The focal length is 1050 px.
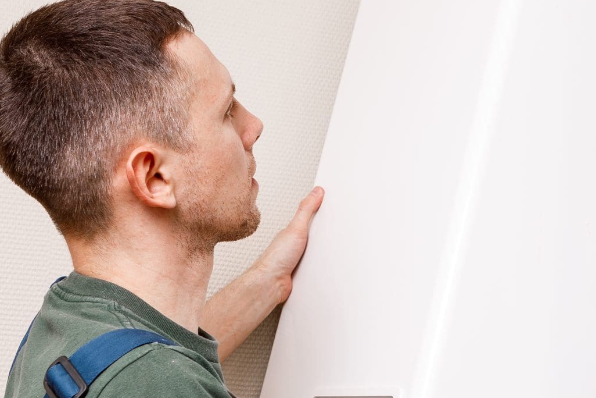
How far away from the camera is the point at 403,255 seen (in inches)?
46.5

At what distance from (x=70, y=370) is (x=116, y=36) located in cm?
37

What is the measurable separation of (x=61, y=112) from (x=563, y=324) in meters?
0.58

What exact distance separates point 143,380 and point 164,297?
8.1 inches

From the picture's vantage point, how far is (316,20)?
64.4 inches

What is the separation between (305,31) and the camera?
1.63 m

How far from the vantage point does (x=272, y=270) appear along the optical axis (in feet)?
4.59

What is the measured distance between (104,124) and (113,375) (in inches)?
11.3

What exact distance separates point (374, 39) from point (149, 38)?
42 centimetres

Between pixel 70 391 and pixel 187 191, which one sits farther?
pixel 187 191

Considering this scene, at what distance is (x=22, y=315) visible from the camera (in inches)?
56.7

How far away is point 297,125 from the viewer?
1.60 metres

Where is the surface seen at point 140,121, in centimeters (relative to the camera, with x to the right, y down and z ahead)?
(-16, -8, 109)

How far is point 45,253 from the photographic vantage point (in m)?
1.46

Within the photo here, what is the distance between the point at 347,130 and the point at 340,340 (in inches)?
12.2

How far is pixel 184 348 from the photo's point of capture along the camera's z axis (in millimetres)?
1011

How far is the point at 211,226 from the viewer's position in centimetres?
113

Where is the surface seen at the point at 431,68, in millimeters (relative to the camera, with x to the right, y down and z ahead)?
(162, -156, 1270)

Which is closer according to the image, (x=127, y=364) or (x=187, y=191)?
(x=127, y=364)

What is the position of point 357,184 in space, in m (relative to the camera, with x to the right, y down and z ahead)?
(0.08, -0.02, 1.34)

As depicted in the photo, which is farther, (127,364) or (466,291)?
(466,291)
